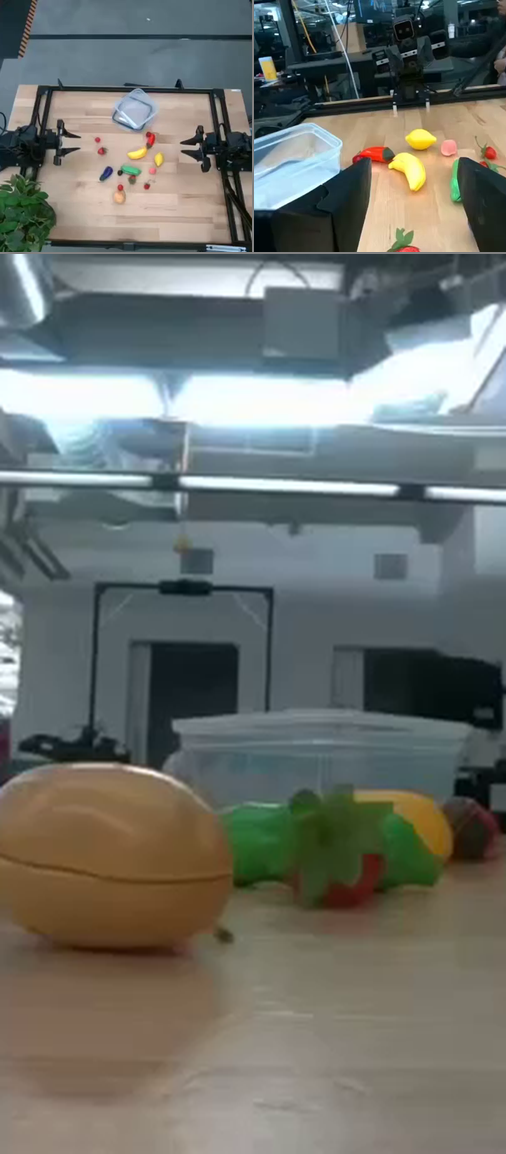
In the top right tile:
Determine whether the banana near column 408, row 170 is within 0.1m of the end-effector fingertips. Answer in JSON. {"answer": false}
